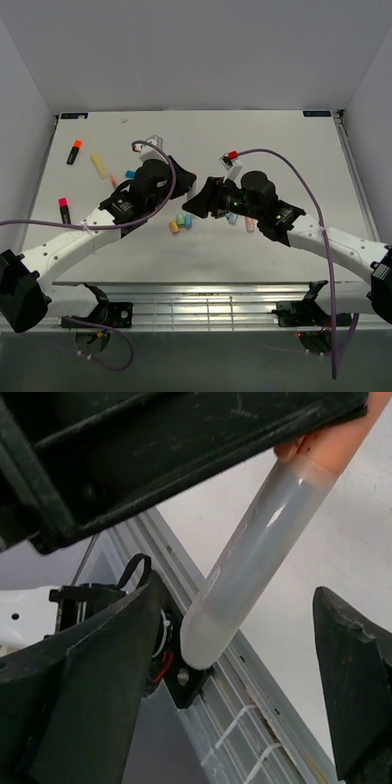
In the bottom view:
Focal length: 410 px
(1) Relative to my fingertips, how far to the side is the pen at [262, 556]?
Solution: I'd say 0.009 m right.
